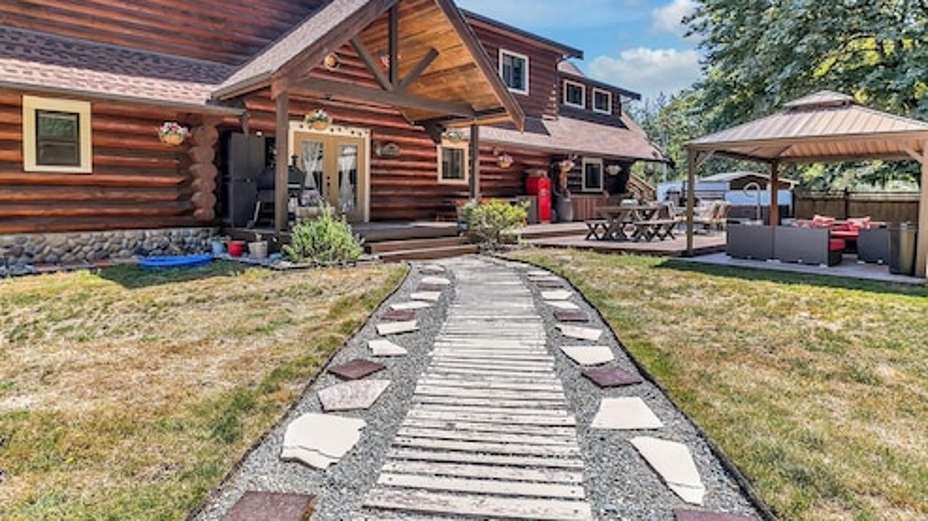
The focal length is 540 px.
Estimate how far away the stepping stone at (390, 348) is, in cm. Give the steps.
Endpoints: (368, 348), (406, 349)
Physical size ≈ 32.2 cm
Size in the image = sqrt((406 - 368)^2 + (349 - 348)^2) = 38 px
Distance = focal length * physical size / size in the image = 540 * 32.2 / 38 = 457.6 cm
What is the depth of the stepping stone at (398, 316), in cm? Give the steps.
Endpoints: (380, 317), (416, 316)
Physical size ≈ 36.8 cm
Size in the image = sqrt((416 - 380)^2 + (317 - 316)^2) = 36 px
Distance = focal length * physical size / size in the image = 540 * 36.8 / 36 = 552.0 cm
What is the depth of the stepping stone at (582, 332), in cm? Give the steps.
Endpoints: (556, 326), (602, 333)
Physical size ≈ 43.7 cm
Size in the image = sqrt((602 - 556)^2 + (333 - 326)^2) = 47 px
Distance = focal length * physical size / size in the image = 540 * 43.7 / 47 = 502.1 cm
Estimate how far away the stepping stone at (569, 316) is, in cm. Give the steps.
Endpoints: (553, 315), (588, 316)
Physical size ≈ 36.3 cm
Size in the image = sqrt((588 - 553)^2 + (316 - 315)^2) = 35 px
Distance = focal length * physical size / size in the image = 540 * 36.3 / 35 = 560.1 cm
